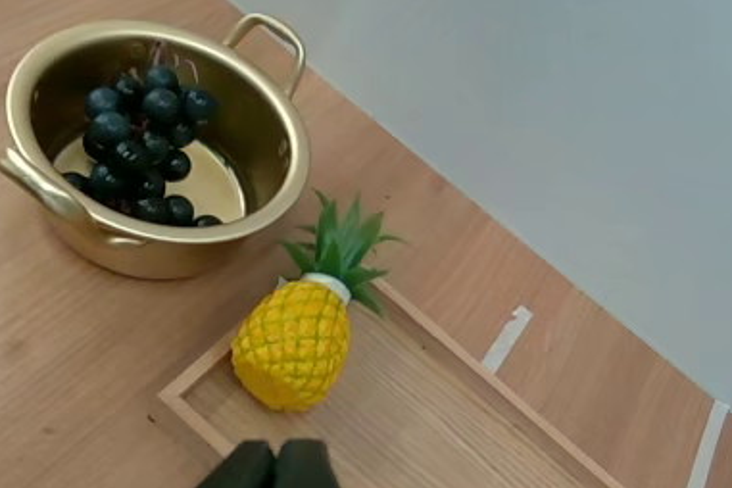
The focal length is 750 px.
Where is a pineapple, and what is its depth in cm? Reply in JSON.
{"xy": [291, 346], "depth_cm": 37.0}
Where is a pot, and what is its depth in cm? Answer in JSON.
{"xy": [248, 177], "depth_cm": 49.2}
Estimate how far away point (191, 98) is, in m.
0.43
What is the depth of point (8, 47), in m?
0.49
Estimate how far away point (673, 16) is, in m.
0.44
